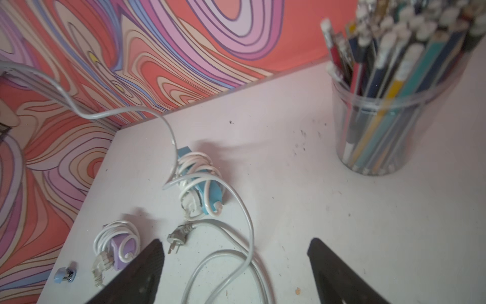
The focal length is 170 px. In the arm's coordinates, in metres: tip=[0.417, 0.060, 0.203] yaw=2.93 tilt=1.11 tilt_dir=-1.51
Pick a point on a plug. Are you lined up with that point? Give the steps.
Plug: pixel (177, 237)
Spot straight below the gripper: (299, 262)
Error right in the image ≈ -0.215 m
Error up in the image ≈ 0.039 m
Image right, in the arm's axes = (cos(yaw), sin(yaw)) = (cos(2.93), sin(2.93)) = (-0.978, 0.210)
Image up, in the arm's axes = (-sin(yaw), cos(yaw)) = (-0.210, -0.978)
Move = error right * image right + error up * image up = -0.215 * (-0.978, 0.210) + 0.039 * (-0.210, -0.978) = (0.202, -0.083) m
Target = tip + move = (0.417, 0.060) + (0.202, -0.083) = (0.619, -0.023) m
Length of the move = sqrt(0.202^2 + (-0.083)^2) = 0.218 m
Lined up (within 0.02 m)? 0.218 >= 0.02, so no
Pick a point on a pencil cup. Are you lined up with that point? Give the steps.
Pencil cup: pixel (381, 118)
Spot straight below the gripper: (299, 262)
Error right in the image ≈ 0.112 m
Error up in the image ≈ 0.097 m
Image right, in the arm's axes = (cos(yaw), sin(yaw)) = (cos(2.93), sin(2.93)) = (-0.978, 0.210)
Image up, in the arm's axes = (-sin(yaw), cos(yaw)) = (-0.210, -0.978)
Move = error right * image right + error up * image up = 0.112 * (-0.978, 0.210) + 0.097 * (-0.210, -0.978) = (-0.130, -0.071) m
Target = tip + move = (0.417, 0.060) + (-0.130, -0.071) = (0.287, -0.011) m
Length of the move = sqrt((-0.130)^2 + (-0.071)^2) = 0.148 m
Lined up (within 0.02 m)? 0.148 >= 0.02, so no
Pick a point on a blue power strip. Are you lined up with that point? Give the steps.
Blue power strip: pixel (200, 182)
Spot straight below the gripper: (299, 262)
Error right in the image ≈ -0.131 m
Error up in the image ≈ 0.109 m
Image right, in the arm's axes = (cos(yaw), sin(yaw)) = (cos(2.93), sin(2.93)) = (-0.978, 0.210)
Image up, in the arm's axes = (-sin(yaw), cos(yaw)) = (-0.210, -0.978)
Move = error right * image right + error up * image up = -0.131 * (-0.978, 0.210) + 0.109 * (-0.210, -0.978) = (0.105, -0.134) m
Target = tip + move = (0.417, 0.060) + (0.105, -0.134) = (0.522, -0.074) m
Length of the move = sqrt(0.105^2 + (-0.134)^2) = 0.170 m
Lined up (within 0.02 m)? 0.170 >= 0.02, so no
